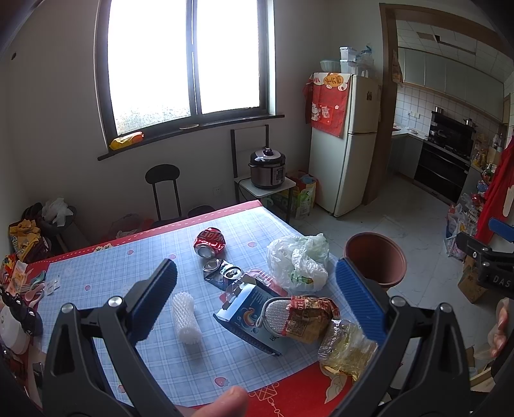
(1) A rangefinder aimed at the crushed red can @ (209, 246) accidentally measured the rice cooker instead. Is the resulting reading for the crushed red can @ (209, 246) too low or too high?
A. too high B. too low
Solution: A
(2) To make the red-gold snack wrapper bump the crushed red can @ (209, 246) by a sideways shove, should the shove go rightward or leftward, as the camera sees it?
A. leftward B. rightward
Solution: A
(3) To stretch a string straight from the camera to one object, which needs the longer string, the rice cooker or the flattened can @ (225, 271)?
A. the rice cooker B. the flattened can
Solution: A
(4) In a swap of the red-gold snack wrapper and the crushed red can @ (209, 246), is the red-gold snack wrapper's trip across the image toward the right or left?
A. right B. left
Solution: B
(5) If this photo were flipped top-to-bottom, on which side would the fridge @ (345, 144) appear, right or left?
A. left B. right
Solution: B
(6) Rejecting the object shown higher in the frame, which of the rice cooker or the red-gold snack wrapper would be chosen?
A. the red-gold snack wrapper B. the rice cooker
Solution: A
